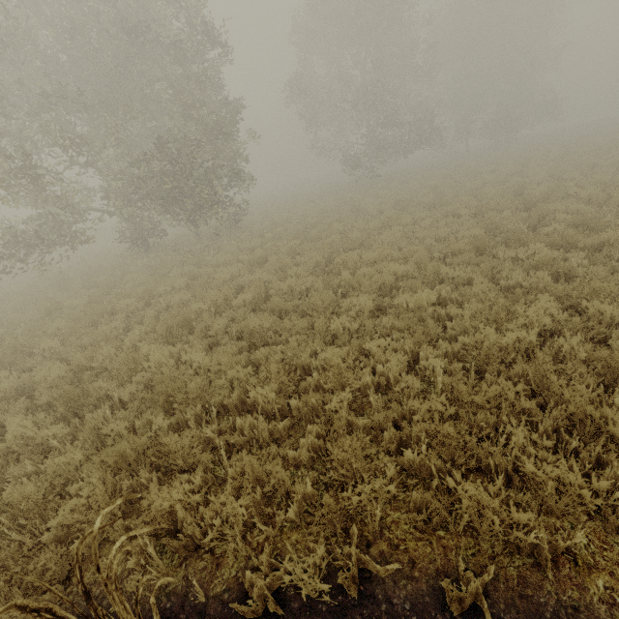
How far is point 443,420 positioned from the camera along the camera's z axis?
3889mm

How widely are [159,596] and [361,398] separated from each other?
3.20 meters

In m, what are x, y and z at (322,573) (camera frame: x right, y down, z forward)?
(0.12, 2.42, 2.84)

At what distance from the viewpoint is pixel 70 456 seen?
14.5ft

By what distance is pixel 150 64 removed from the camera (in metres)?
13.7

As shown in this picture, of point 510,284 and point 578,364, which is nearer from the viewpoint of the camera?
point 578,364

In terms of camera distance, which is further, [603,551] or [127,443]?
[127,443]

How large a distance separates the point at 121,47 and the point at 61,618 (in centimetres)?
1818

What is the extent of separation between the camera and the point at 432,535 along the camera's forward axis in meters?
3.03

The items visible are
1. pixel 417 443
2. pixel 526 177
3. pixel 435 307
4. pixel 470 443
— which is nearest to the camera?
pixel 470 443

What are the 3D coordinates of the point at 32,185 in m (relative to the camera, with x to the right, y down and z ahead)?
(-11.11, -4.98, 12.41)

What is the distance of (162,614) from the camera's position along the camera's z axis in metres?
2.90

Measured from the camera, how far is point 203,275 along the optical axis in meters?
11.9

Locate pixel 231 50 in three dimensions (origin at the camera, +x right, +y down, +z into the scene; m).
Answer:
(-3.90, -12.96, 15.50)

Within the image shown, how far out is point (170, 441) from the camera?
4.09m

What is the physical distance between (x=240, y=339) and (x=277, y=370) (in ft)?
8.12

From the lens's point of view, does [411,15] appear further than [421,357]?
Yes

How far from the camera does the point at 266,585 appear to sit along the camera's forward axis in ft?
9.17

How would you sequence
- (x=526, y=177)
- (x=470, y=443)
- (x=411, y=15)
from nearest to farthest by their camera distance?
(x=470, y=443) < (x=526, y=177) < (x=411, y=15)

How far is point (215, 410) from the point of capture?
15.6ft
